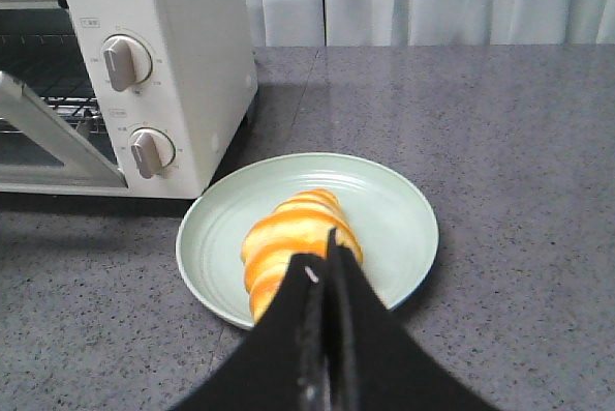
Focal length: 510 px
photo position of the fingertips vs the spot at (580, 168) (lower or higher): lower
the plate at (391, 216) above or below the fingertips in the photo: above
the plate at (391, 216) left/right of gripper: right
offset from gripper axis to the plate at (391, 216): right 6 cm / down 13 cm
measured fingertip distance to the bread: 22 cm
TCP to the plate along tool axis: 27 cm
